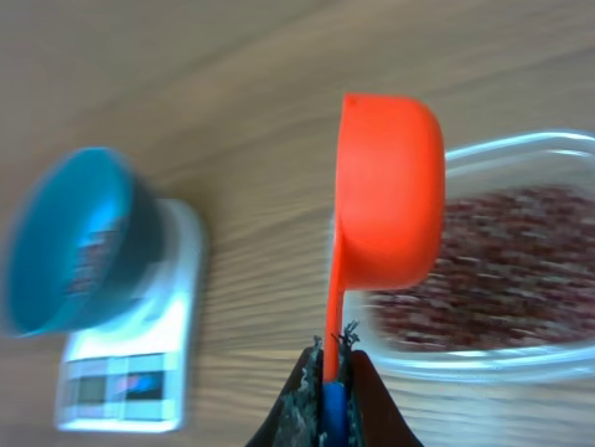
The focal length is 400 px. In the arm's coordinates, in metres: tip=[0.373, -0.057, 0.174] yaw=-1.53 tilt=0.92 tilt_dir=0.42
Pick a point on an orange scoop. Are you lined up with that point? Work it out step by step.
Orange scoop: at (391, 153)
Where the gripper would land if lowered straight down: (474, 385)
Gap right in the image ≈ 0.018 m (measured in the arm's xy plane; from this camera angle, the point appears left of the landing spot)
Gap up in the image ≈ 0.048 m
Image right, in the arm's axes = (cos(yaw), sin(yaw)) = (cos(-1.53), sin(-1.53)) = (0.041, -0.999)
Image up, in the arm's axes = (-sin(yaw), cos(yaw)) = (0.999, 0.041)
Move = gap right × image right + gap up × image up = 0.018 × (0.041, -0.999) + 0.048 × (0.999, 0.041) = (0.049, -0.016) m
New position = tip + move = (0.373, -0.057) + (0.049, -0.016) = (0.422, -0.073) m
Distance to move = √(0.049² + (-0.016)²) = 0.052 m
Lined up (within 0.02 m)? 0.052 ≥ 0.02, so no
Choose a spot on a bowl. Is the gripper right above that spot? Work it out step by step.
Bowl: at (567, 157)
Where the gripper would land if lowered straight down: (474, 385)
Gap right in the image ≈ 0.069 m
Gap up in the image ≈ 0.108 m
Image right, in the arm's axes = (cos(yaw), sin(yaw)) = (cos(-1.53), sin(-1.53)) = (0.041, -0.999)
Image up, in the arm's axes = (-sin(yaw), cos(yaw)) = (0.999, 0.041)
Move = gap right × image right + gap up × image up = 0.069 × (0.041, -0.999) + 0.108 × (0.999, 0.041) = (0.111, -0.065) m
New position = tip + move = (0.373, -0.057) + (0.111, -0.065) = (0.484, -0.122) m
Distance to move = √(0.111² + (-0.065)²) = 0.129 m
Lined up (within 0.02 m)? 0.129 ≥ 0.02, so no
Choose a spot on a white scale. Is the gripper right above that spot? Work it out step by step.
White scale: at (120, 389)
Where the gripper would land if lowered straight down: (474, 385)
Gap right in the image ≈ -0.306 m
Gap up in the image ≈ -0.004 m
Image right, in the arm's axes = (cos(yaw), sin(yaw)) = (cos(-1.53), sin(-1.53)) = (0.041, -0.999)
Image up, in the arm's axes = (-sin(yaw), cos(yaw)) = (0.999, 0.041)
Move = gap right × image right + gap up × image up = -0.306 × (0.041, -0.999) + (-0.004) × (0.999, 0.041) = (-0.017, 0.306) m
New position = tip + move = (0.373, -0.057) + (-0.017, 0.306) = (0.356, 0.249) m
Distance to move = √((-0.017)² + 0.306²) = 0.306 m
Lined up (within 0.02 m)? 0.306 ≥ 0.02, so no
